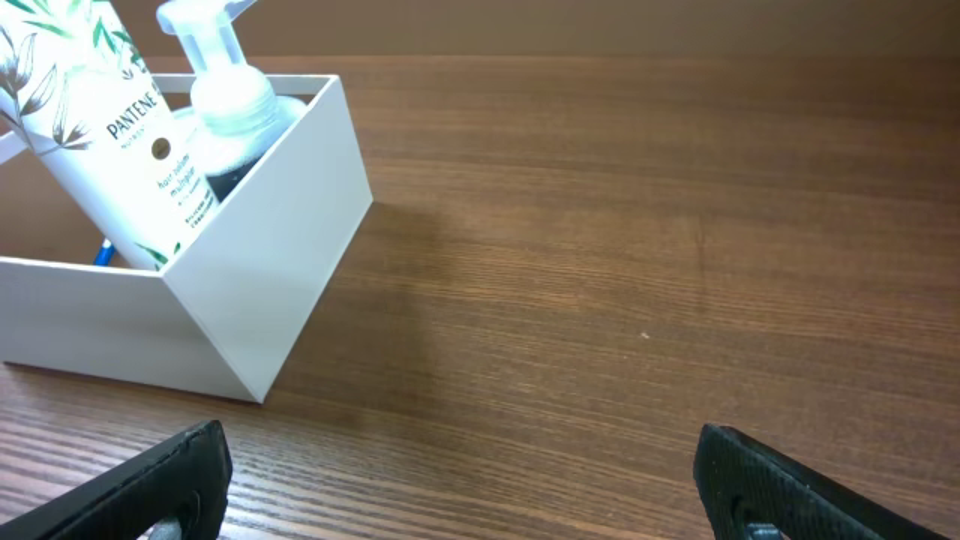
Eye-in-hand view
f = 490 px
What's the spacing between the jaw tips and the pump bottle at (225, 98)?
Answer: The pump bottle at (225, 98) is 24.0 cm away.
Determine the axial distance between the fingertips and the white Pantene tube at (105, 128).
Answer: Roughly 12.0 cm.
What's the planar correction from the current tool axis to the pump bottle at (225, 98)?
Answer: Go 13.2 cm left and 4.7 cm up.
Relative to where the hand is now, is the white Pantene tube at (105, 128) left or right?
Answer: Looks like left.
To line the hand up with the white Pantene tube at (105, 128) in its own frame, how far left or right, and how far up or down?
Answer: It's 14.4 cm left and 4.3 cm up.
